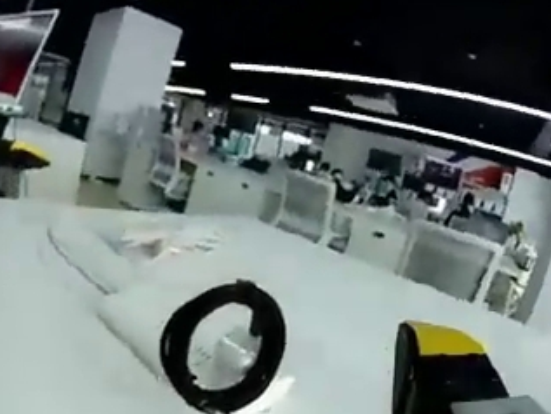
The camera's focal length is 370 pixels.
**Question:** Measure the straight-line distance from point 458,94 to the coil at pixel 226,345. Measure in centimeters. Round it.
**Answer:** ~498 centimeters

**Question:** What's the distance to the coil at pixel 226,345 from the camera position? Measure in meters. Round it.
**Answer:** ~0.27 meters

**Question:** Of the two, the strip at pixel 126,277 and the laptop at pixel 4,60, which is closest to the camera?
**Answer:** the strip

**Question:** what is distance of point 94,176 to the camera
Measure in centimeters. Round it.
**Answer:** ~408 centimeters

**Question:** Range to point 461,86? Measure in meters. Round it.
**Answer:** ~4.25 meters

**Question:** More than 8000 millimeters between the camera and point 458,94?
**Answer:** no

